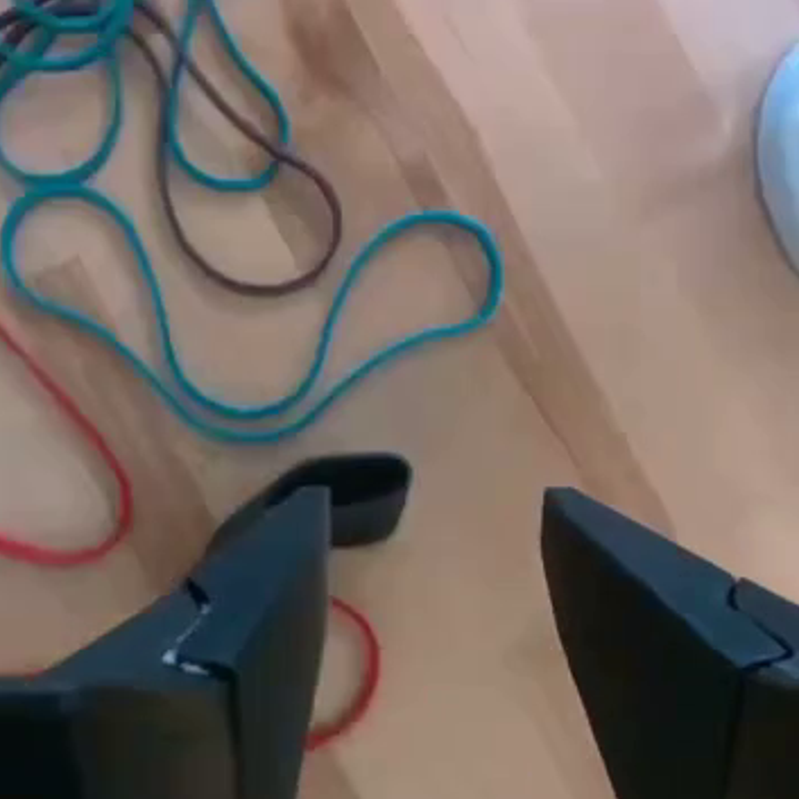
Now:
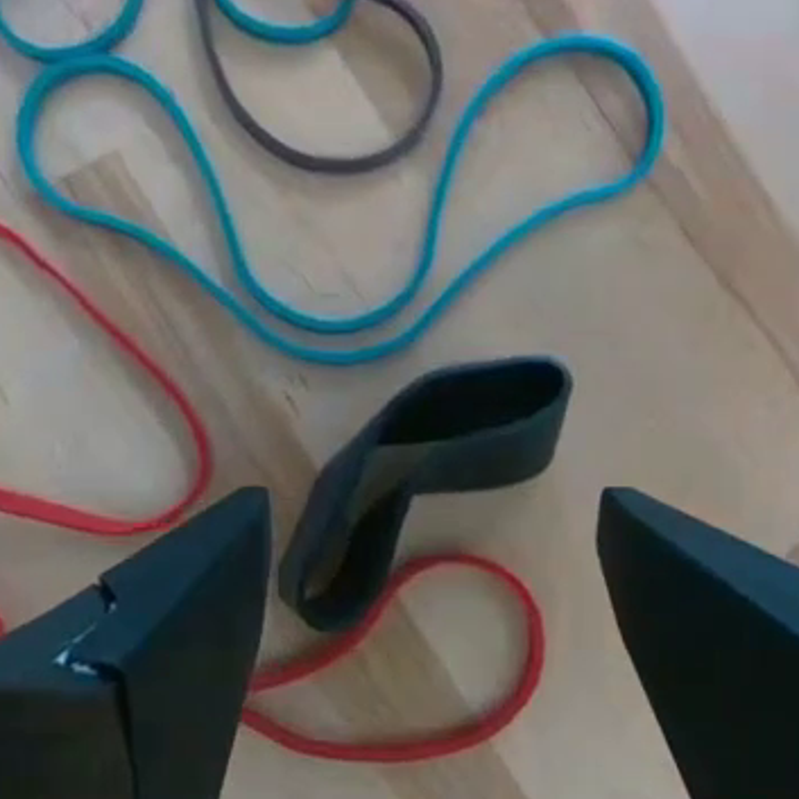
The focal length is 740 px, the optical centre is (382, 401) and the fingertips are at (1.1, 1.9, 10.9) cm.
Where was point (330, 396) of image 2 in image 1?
[228, 471]
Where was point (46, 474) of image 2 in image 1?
out of view
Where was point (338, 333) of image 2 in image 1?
[243, 419]
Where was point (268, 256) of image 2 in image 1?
[193, 354]
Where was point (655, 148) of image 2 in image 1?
[495, 301]
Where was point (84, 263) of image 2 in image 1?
[45, 346]
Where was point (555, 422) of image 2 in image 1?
[400, 503]
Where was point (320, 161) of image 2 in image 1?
[241, 284]
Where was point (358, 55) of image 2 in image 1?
[279, 207]
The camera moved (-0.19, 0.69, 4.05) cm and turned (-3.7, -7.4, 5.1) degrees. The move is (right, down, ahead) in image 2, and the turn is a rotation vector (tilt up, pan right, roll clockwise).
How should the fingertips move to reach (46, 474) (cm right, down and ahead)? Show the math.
Same point in image 1: out of view, so can't triangulate
Depth ≈ 12.5 cm
Right of the camera = (x - centre x) × depth / focal length = (46 - 382) × 12.5 / 740 = -5.7 cm
Down from the camera = (y - centre y) × depth / focal length = (474 - 401) × 12.5 / 740 = 1.2 cm
From the fingertips = (right, down, depth) - fingertips = (-5.7, 1.2, 12.5) - (1.1, 1.9, 10.9) = (-6.8, -0.7, 1.6) cm
Between the fingers? no
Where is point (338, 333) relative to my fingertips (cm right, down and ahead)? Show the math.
Same point in image 1: (243, 419)
Lens distortion: small
With the camera's turn undone = (243, 419) rotated by (3.7, 7.4, -5.1) degrees = (340, 379)
Disparity in y = 379 - 333 = 46 px
Pixels from centre = 379 - 401 = -22 px
Depth = (focal length × move down - pixels from centre × move ahead) / disparity = (740 × 0.69 - (-22) × 4.05) / 46 = (510.6 - (-89.1)) / 46 = 599.7 / 46 = 13.0 cm
Right of the camera = (x - centre x) × depth / focal length = (338 - 382) × 13.0 / 740 = -0.8 cm
Down from the camera = (y - centre y) × depth / focal length = (333 - 401) × 13.0 / 740 = -1.2 cm
From the fingertips = (right, down, depth) - fingertips = (-0.8, -1.2, 13.0) - (1.1, 1.9, 10.9) = (-1.9, -3.1, 2.1) cm
Between the fingers? no
